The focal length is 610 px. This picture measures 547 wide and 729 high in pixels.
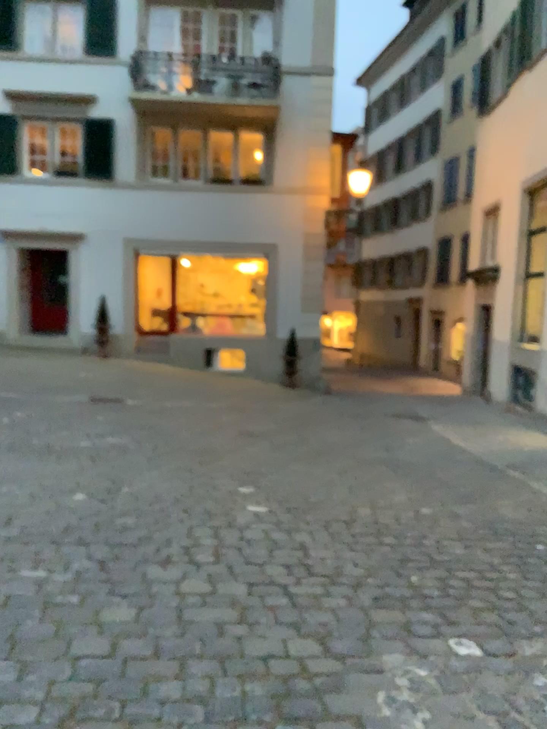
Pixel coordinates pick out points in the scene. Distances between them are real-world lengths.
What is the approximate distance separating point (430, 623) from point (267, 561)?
940 mm

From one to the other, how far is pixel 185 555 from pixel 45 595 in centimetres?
81

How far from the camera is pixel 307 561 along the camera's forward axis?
3396 mm

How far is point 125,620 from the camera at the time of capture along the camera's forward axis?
8.29ft

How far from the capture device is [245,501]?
443 cm

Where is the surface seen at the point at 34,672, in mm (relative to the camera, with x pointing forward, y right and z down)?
(2148, -836, 1108)

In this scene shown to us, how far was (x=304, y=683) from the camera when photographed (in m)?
2.20

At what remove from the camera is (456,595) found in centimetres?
312

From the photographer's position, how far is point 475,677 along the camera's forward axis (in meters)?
2.38

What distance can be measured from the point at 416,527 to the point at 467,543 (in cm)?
38

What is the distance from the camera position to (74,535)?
11.3 feet

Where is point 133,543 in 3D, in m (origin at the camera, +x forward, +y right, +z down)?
(3.40, -0.77, 1.04)

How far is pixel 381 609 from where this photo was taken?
113 inches

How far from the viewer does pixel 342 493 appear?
4.88m

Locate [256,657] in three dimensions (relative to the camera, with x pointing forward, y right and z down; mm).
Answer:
(2342, -61, 1154)
